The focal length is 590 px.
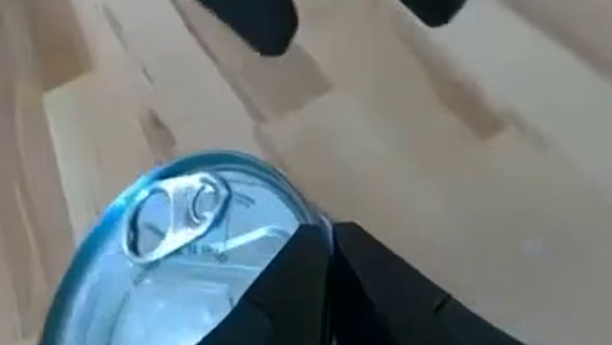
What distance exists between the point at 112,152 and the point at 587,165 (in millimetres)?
202

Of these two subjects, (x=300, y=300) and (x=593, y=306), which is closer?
(x=300, y=300)

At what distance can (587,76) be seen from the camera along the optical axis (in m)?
0.238

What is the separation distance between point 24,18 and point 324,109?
0.766ft

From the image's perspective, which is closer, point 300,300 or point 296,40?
point 300,300

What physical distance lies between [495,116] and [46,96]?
0.232 meters

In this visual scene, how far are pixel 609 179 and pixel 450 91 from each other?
71 mm

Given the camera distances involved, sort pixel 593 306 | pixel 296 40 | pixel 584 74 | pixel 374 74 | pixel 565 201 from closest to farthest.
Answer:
pixel 593 306, pixel 565 201, pixel 584 74, pixel 374 74, pixel 296 40

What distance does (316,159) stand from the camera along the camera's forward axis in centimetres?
24.3

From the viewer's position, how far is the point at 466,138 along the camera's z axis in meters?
0.233

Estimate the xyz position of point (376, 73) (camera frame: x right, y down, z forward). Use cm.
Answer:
(3.2, -4.5, 26.6)

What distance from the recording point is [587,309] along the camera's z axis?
18.3 centimetres

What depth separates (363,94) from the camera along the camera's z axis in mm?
260

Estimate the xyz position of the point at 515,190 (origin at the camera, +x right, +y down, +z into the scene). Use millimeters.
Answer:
(75, 6, 214)

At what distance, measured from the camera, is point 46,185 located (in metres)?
0.271

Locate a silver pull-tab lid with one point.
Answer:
(183,232)

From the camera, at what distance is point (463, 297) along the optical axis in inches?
7.65

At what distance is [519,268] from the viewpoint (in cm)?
19.6
